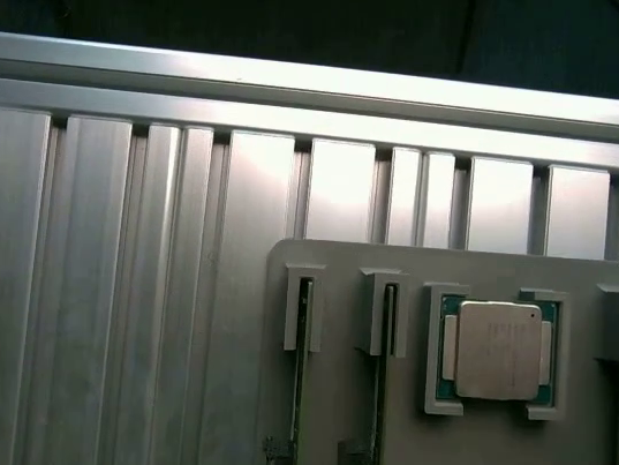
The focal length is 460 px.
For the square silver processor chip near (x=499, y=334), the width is 3.7 cm.
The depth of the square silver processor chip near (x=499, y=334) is 20.0 cm.
